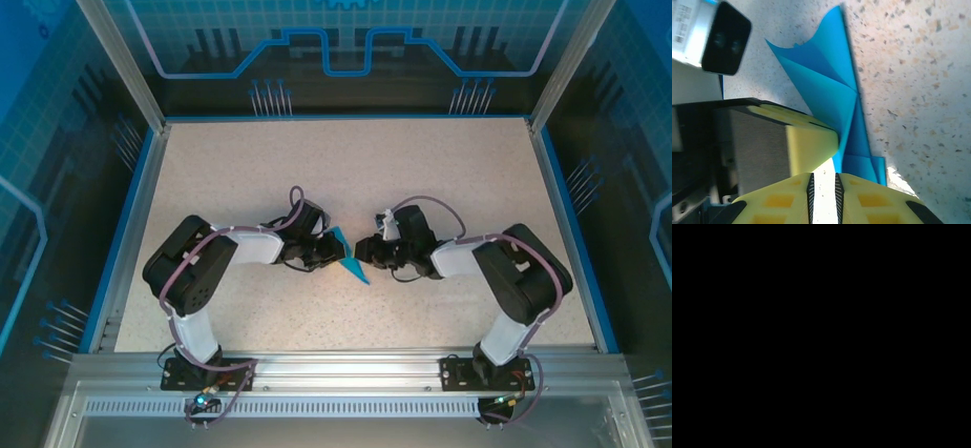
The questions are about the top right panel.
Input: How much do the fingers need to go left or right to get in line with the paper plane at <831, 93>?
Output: Right by 0.5 centimetres.
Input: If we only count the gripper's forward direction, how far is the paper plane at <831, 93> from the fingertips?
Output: 5.5 centimetres.
